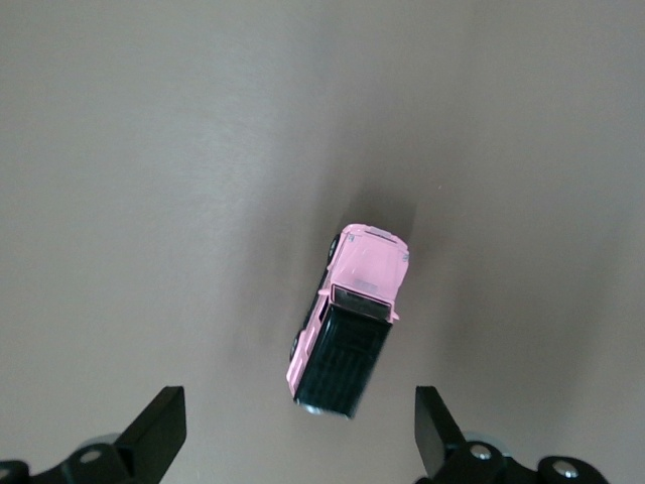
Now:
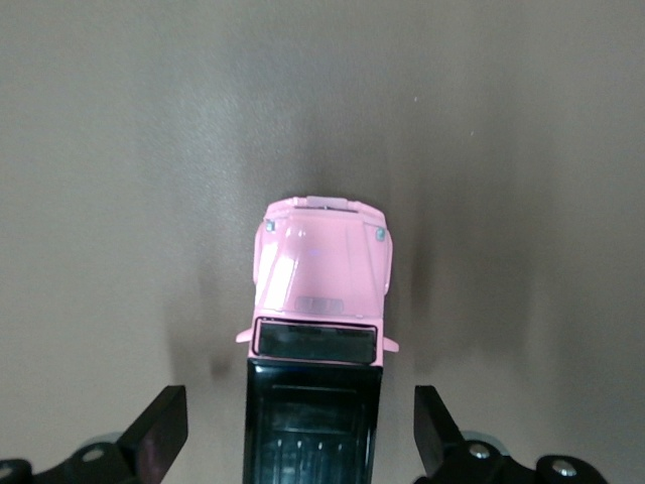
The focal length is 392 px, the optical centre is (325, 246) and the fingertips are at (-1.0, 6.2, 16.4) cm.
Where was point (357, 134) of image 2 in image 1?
[401, 197]
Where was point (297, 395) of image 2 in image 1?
[347, 327]
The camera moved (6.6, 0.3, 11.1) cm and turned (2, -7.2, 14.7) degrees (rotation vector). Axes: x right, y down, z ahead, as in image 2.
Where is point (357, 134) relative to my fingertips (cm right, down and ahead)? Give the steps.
In image 1: (401, 197)
Lens distortion: small
Corrected for the turn = (401, 197) rotated by (-2, 7.2, -14.7) degrees = (439, 185)
Disparity in x = 439 - 357 = 82 px
Pixels from centre = 439 - 325 = 114 px
Depth = (focal length · move right - pixels from centre · move ahead) / disparity = (392 · 6.6 - 114 · 11.1) / 82 = (2587.2 - 1265.4) / 82 = 1321.8 / 82 = 16.1 cm
Right of the camera = (x - centre x) · depth / focal length = (357 - 325) · 16.1 / 392 = 1.3 cm
Down from the camera = (y - centre y) · depth / focal length = (134 - 246) · 16.1 / 392 = -4.6 cm
From the fingertips = (right, down, depth) - fingertips = (1.3, -4.6, 16.1) - (-1.0, 6.2, 16.4) = (2.3, -10.8, -0.3) cm
Between the fingers? no
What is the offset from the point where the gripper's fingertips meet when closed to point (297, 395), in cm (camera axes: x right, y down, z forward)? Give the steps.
In image 1: (347, 327)
Lens distortion: small
Corrected for the turn = (347, 327) rotated by (-2, 7.2, -14.7) degrees = (419, 328)
Disparity in x = 419 - 297 = 122 px
Pixels from centre = 419 - 325 = 94 px
Depth = (focal length · move right - pixels from centre · move ahead) / disparity = (392 · 6.6 - 94 · 11.1) / 122 = (2587.2 - 1043.4) / 122 = 1543.8 / 122 = 12.7 cm
Right of the camera = (x - centre x) · depth / focal length = (297 - 325) · 12.7 / 392 = -0.9 cm
Down from the camera = (y - centre y) · depth / focal length = (395 - 246) · 12.7 / 392 = 4.8 cm
From the fingertips = (right, down, depth) - fingertips = (-0.9, 4.8, 12.7) - (-1.0, 6.2, 16.4) = (0.1, -1.4, -3.7) cm
Between the fingers? maybe
